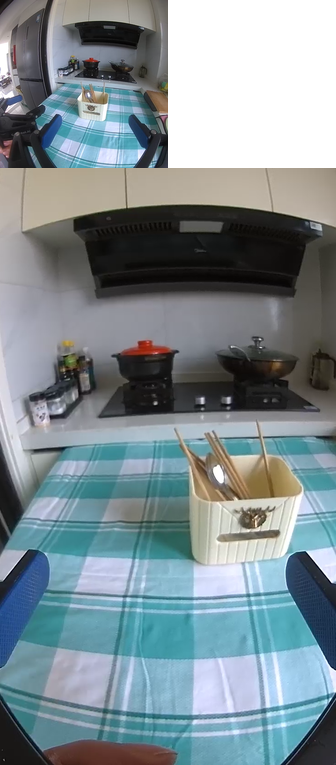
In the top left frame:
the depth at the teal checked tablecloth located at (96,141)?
32.7 centimeters
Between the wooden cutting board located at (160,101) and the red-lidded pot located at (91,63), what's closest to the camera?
The wooden cutting board
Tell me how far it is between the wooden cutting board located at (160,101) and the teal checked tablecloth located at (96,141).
56.3 centimeters
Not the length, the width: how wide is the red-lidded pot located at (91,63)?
20.6 centimeters
